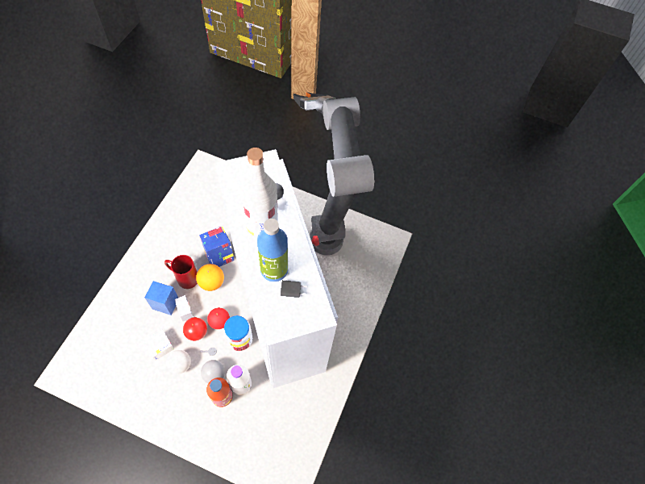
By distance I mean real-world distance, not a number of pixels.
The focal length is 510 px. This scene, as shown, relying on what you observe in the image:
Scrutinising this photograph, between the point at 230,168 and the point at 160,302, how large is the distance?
454 millimetres

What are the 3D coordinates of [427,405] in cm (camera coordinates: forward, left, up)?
(211.7, -43.3, -67.1)

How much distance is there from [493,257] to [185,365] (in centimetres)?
160.2

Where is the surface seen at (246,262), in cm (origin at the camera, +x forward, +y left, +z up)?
(118.8, 17.6, -4.7)

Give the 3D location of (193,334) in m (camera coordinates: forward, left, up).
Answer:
(1.471, 0.370, -0.264)

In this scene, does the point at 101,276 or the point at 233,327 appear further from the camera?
the point at 101,276

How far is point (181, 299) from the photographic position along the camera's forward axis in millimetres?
1525

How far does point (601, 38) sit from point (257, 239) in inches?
85.26

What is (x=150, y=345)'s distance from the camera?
1.465 metres

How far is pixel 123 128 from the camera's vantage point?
2699 mm

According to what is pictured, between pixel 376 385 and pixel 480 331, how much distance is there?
0.532 meters

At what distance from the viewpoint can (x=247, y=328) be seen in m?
1.430

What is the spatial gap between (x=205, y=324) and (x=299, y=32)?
157.7cm

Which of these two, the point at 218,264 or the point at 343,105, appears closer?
the point at 343,105

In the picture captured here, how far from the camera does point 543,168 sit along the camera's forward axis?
2726 millimetres

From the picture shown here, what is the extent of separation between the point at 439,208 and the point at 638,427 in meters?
1.261

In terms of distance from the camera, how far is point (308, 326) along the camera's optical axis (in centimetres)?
112.4

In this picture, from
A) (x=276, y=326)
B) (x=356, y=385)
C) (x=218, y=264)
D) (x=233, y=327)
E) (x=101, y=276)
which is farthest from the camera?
(x=101, y=276)

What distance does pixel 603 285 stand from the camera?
2422 mm

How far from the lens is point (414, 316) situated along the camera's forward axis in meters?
2.296

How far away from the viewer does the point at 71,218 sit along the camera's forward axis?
2.433 meters

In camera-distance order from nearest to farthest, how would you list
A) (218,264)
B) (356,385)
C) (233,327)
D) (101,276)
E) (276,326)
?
(276,326)
(233,327)
(218,264)
(356,385)
(101,276)
